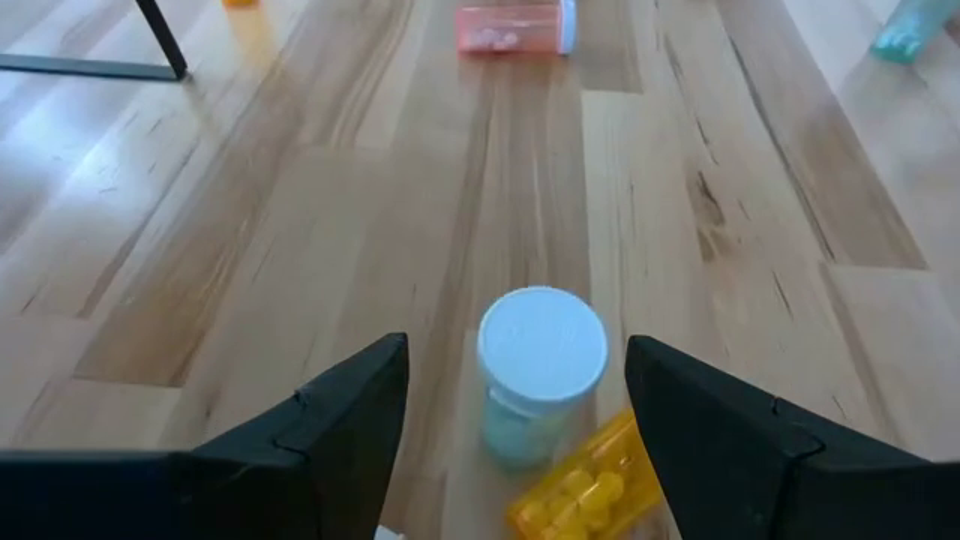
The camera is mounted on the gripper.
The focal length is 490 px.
The upright green bottle at (539,377) is located 15mm from the end effector's fingertips.
Relative to where the gripper currently aims, the orange bottle at (588,483) lies 18mm right and 43mm down.
Moving straight along its axis, the tool tip reaches the level of the orange bottle at (588,483) after 7mm.
